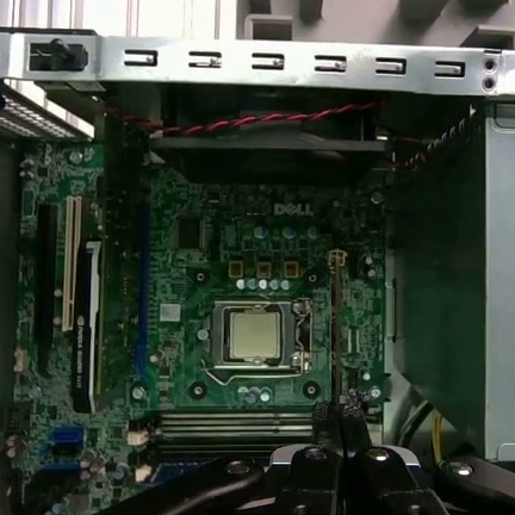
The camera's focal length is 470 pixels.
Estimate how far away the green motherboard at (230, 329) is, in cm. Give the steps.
True size ≈ 24.2 cm
Opposite edges: (18, 317), (382, 338)
Size in pixels = sqrt((382 - 18)^2 + (338 - 317)^2) = 365 px
Depth = focal length * true size / size in pixels = 470 * 24.2 / 365 = 31.2 cm
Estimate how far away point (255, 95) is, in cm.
17.5
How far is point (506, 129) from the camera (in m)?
0.186
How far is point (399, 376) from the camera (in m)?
0.331
